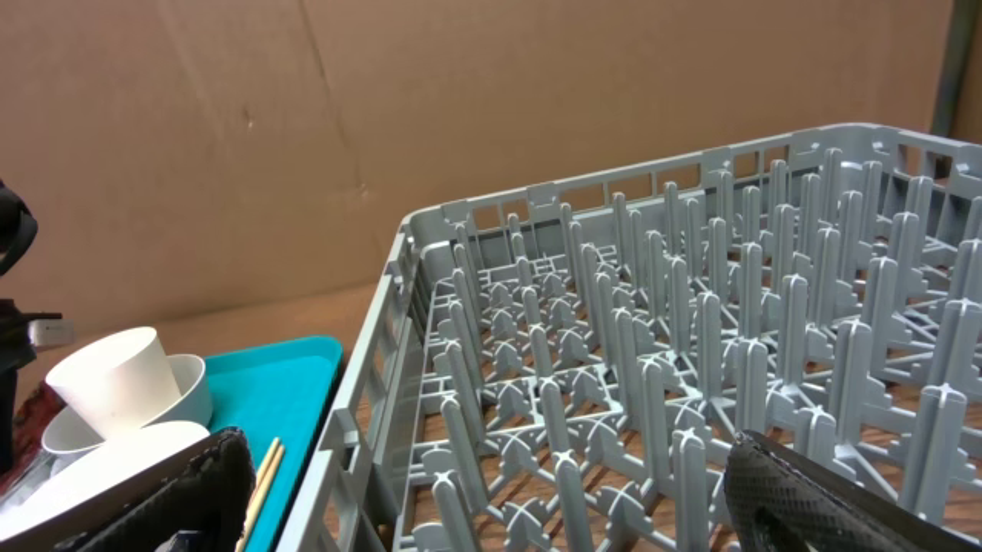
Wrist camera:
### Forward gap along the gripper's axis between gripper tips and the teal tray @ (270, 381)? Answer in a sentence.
For the fingertips to be even with the teal tray @ (270, 381), the arm must advance 321 mm.

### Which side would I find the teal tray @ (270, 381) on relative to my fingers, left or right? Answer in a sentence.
In this image, the teal tray @ (270, 381) sits on the gripper's left.

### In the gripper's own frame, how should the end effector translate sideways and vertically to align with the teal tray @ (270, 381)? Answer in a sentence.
To line the gripper up with the teal tray @ (270, 381) in its own frame, it should move 212 mm to the left and 223 mm down.

